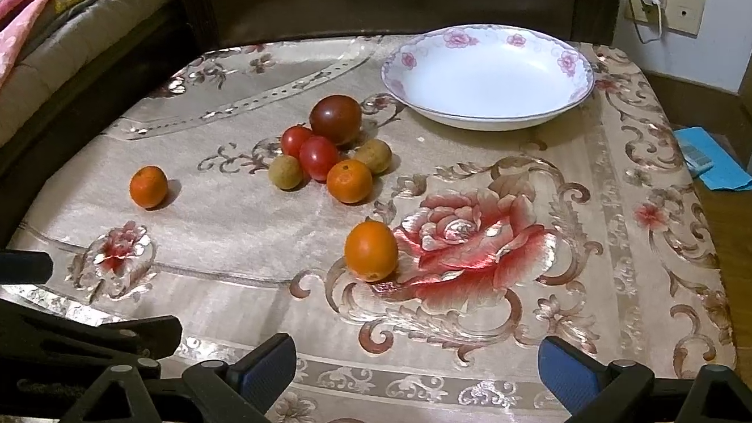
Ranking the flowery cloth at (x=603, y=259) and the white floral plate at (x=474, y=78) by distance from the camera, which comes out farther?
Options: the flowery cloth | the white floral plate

the white floral plate

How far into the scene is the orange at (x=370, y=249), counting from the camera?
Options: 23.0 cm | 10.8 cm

23.0 cm

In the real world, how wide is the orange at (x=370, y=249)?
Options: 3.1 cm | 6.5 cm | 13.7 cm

3.1 cm

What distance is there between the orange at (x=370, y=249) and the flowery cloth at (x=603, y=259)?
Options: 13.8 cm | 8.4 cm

13.8 cm

